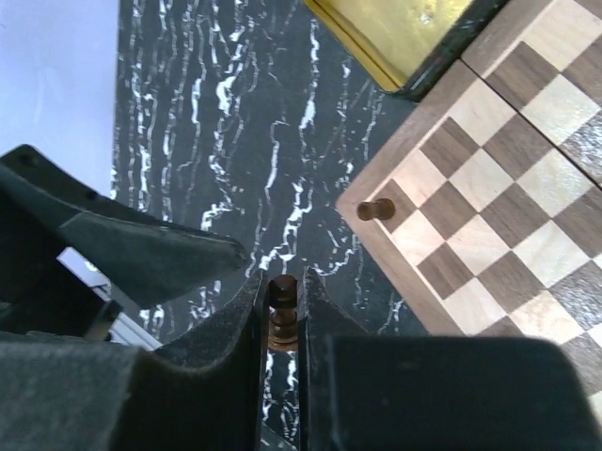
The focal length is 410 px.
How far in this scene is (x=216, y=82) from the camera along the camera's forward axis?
18.22 inches

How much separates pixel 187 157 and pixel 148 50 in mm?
167

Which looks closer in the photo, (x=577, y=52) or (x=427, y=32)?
(x=577, y=52)

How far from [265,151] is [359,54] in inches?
6.39

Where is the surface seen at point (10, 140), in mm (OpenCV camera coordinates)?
(-410, -120, 577)

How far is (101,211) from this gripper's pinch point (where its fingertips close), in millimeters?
98

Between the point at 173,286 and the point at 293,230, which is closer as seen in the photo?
the point at 173,286

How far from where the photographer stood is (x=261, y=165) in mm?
428

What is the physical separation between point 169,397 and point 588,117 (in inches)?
10.35

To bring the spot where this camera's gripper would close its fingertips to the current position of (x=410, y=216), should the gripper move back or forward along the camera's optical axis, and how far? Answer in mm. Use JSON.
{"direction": "forward", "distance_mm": 149}

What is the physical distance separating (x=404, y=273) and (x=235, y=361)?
0.835 feet

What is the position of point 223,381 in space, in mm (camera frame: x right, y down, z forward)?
(-10, 19, 51)

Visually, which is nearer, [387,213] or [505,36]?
[505,36]

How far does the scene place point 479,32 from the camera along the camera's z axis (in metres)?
0.26

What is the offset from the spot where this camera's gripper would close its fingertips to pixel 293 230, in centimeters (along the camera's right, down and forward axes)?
(-0.1, -1.4, 25.7)

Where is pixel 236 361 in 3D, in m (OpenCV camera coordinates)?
(-0.011, 0.022, 0.067)

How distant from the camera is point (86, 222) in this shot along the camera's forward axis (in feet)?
0.61

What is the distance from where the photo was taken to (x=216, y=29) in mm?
455

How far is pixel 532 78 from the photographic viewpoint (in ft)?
0.78

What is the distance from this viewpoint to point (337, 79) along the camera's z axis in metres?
0.36

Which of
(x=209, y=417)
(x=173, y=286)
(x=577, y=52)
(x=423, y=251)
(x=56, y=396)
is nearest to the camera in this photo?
(x=56, y=396)

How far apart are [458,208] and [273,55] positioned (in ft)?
0.80

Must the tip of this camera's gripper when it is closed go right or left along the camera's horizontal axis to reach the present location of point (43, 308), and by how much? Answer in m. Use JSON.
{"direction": "left", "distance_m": 0.109}

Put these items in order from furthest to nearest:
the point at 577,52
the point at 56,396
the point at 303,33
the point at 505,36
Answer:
the point at 303,33 → the point at 505,36 → the point at 577,52 → the point at 56,396

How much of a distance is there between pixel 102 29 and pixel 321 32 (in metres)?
0.43

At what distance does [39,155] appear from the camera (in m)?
0.20

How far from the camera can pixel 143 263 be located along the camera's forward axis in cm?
19.6
